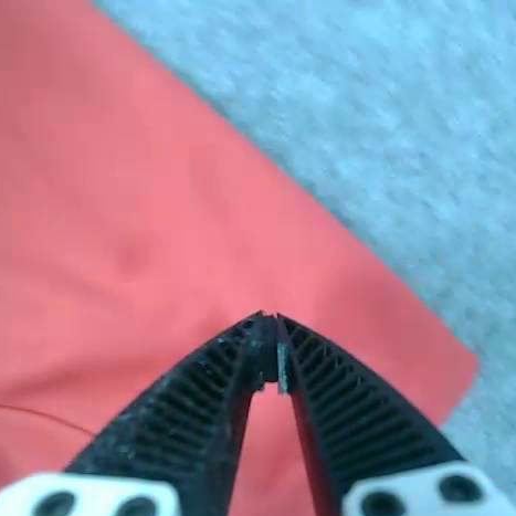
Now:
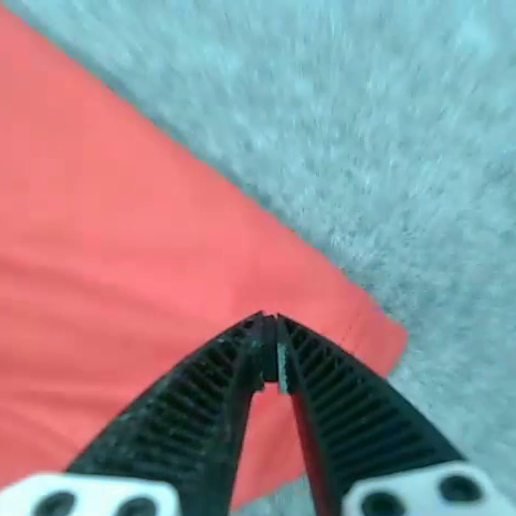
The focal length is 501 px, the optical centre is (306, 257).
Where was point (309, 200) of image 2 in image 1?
[388, 228]
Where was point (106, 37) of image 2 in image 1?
[212, 65]
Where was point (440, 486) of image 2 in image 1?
on the gripper
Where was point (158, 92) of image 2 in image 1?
[255, 119]
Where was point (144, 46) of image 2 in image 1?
[245, 76]
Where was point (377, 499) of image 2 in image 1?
on the gripper
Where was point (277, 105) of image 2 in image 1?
[365, 136]
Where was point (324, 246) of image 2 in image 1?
[398, 273]
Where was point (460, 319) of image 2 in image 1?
out of view
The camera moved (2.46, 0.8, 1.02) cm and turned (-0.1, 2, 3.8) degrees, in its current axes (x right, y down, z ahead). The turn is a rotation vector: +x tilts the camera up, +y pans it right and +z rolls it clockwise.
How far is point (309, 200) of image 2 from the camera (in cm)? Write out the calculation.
Match in image 1: (388, 228)
Lens distortion: small
With the camera's turn undone = (388, 228) rotated by (0.1, -2, -3.8) degrees = (368, 223)
Disparity in x = 368 - 309 = 59 px
Pixels from centre = 368 - 306 = 62 px
Depth = (focal length * move right - pixels from centre * move ahead) / disparity = (501 * 2.46 - 62 * 1.02) / 59 = (1232.46 - 63.24) / 59 = 1169.22 / 59 = 19.8 cm
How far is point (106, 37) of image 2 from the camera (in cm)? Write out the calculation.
Match in image 1: (212, 65)
Lens distortion: small
With the camera's turn undone = (212, 65) rotated by (0.1, -2, -3.8) degrees = (181, 70)
Disparity in x = 181 - 106 = 75 px
Pixels from centre = 181 - 306 = -125 px
Depth = (focal length * move right - pixels from centre * move ahead) / disparity = (501 * 2.46 - (-125) * 1.02) / 75 = (1232.46 - (-127.5)) / 75 = 1359.96 / 75 = 18.1 cm
